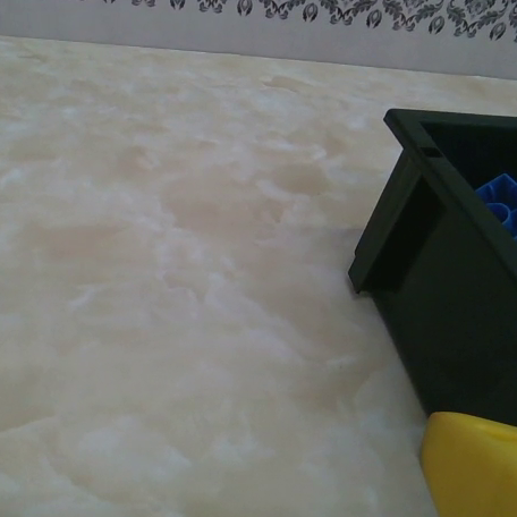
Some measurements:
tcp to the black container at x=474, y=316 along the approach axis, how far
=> 5.5 centimeters
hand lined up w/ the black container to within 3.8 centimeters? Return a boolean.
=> false
